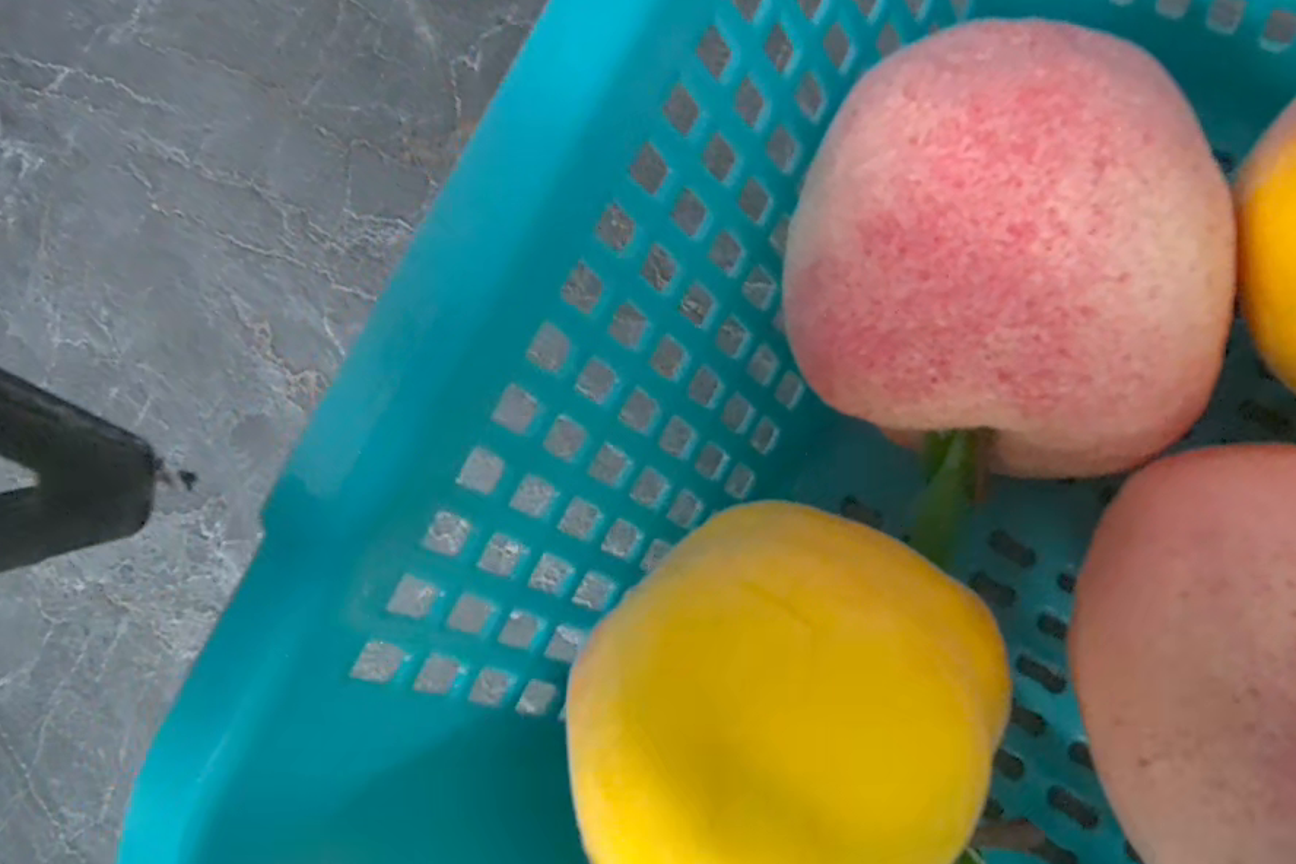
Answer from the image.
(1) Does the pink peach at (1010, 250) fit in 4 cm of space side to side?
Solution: No
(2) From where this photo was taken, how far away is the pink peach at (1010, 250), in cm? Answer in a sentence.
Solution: The scene depth at the pink peach at (1010, 250) is 14.6 cm.
